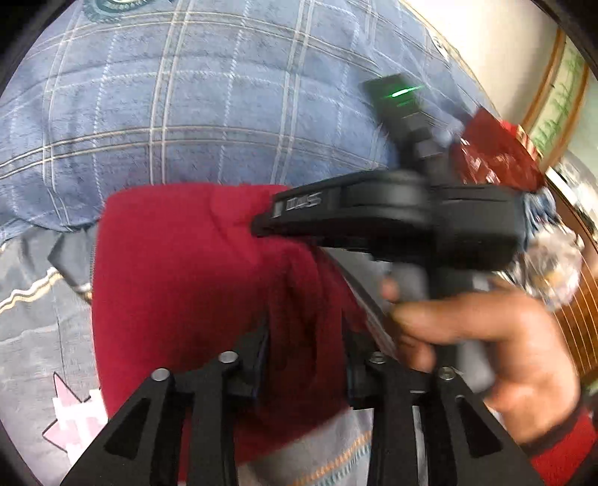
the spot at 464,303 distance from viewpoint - 0.083 m
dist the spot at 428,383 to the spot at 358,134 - 0.324 m
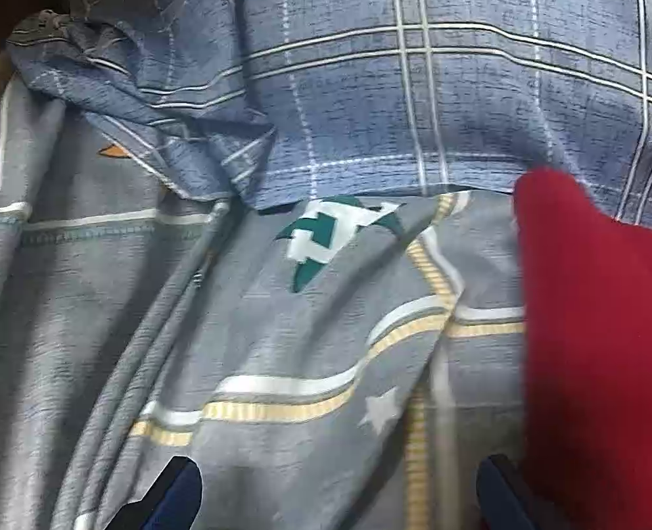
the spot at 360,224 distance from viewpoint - 0.245 m
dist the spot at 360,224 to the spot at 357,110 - 0.078 m
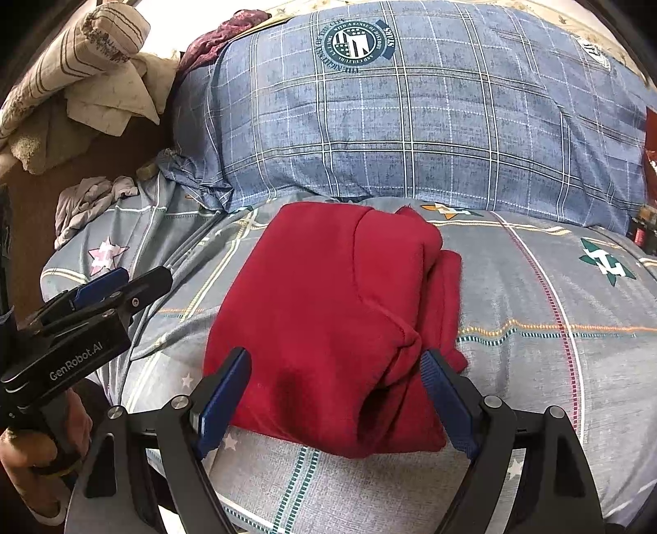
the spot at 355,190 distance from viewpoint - 0.456 m
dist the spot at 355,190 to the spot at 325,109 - 0.173 m
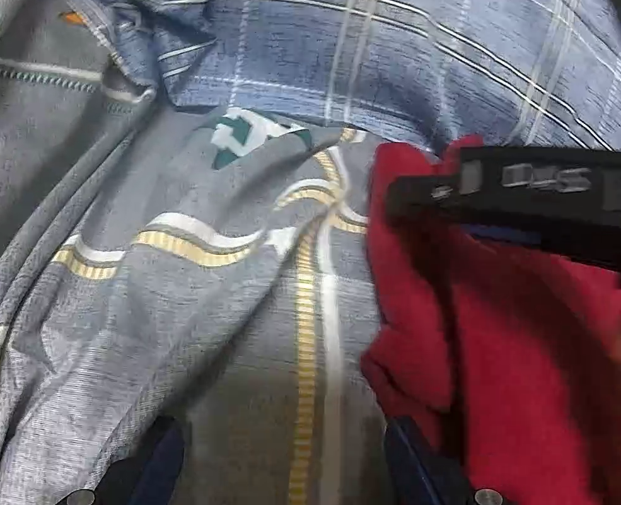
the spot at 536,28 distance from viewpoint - 0.241 m
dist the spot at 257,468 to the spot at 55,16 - 0.280 m
